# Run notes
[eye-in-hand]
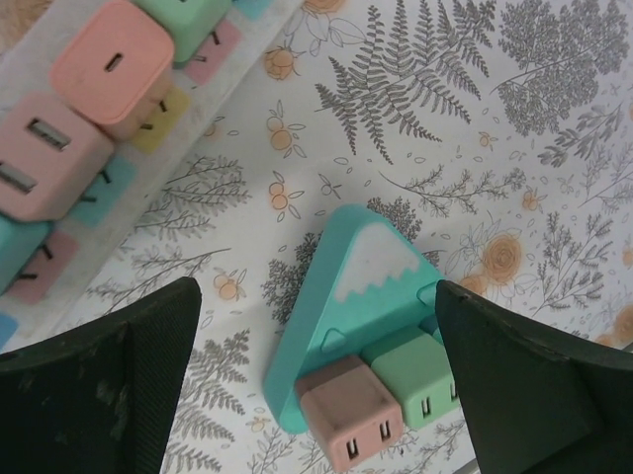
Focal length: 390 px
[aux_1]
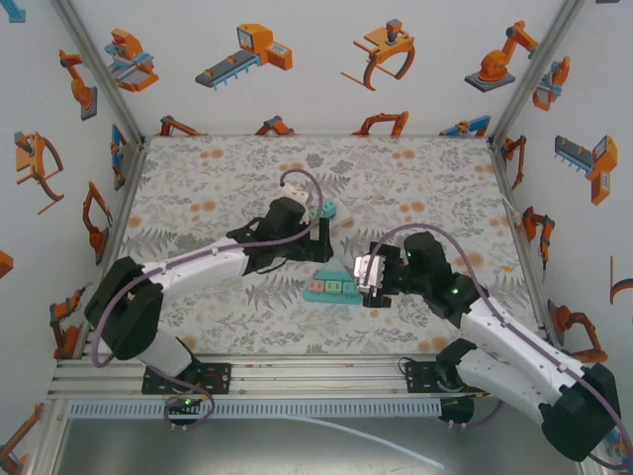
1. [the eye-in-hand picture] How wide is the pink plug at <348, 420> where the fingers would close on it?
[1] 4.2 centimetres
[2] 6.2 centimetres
1
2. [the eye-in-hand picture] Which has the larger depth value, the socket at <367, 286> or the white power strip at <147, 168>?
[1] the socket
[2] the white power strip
1
